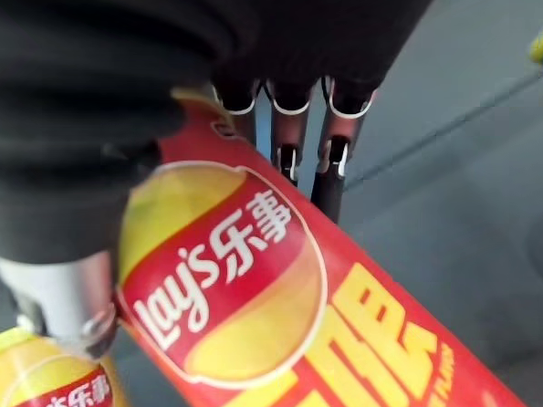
nearer of point [258, 224] and point [445, 261] - Point [258, 224]
farther of point [312, 360] and point [508, 143] - Point [508, 143]
point [419, 159] compared to point [244, 297], nearer - Point [244, 297]
